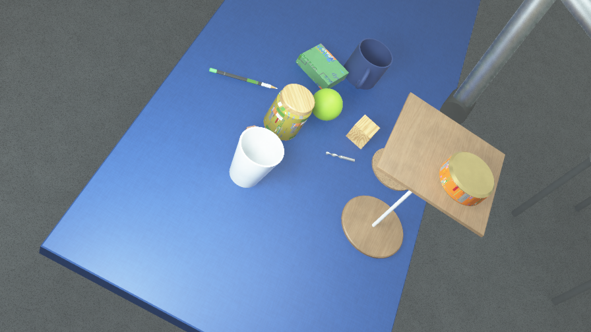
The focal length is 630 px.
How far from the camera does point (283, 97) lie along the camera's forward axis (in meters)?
1.171

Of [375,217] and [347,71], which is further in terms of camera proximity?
[347,71]

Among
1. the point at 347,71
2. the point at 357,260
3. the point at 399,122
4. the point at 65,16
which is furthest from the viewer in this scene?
the point at 65,16

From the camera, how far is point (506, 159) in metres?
2.753

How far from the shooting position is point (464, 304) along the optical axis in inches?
88.41

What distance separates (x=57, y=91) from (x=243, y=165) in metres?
1.200

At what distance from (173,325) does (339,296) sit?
2.744ft

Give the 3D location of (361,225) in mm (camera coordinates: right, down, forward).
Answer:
(125, 114, 1203)

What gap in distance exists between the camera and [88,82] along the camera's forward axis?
83.11 inches

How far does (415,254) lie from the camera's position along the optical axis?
2.277m

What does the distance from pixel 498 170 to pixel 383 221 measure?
0.259m

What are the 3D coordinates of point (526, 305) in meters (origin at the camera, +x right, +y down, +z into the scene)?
(0.864, 0.523, 2.357)

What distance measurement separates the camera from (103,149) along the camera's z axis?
6.573ft

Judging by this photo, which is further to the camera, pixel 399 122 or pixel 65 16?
pixel 65 16

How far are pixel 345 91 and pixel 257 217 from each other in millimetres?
410

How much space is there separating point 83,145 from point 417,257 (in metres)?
1.211

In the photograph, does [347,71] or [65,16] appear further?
[65,16]

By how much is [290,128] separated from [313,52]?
25.0 cm

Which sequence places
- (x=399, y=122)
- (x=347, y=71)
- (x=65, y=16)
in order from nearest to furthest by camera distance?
(x=399, y=122)
(x=347, y=71)
(x=65, y=16)

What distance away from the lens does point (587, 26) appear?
3.388 feet

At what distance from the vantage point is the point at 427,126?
105.1cm

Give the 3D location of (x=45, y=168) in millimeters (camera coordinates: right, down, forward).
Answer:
(-751, 7, 1893)

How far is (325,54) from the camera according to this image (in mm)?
1388
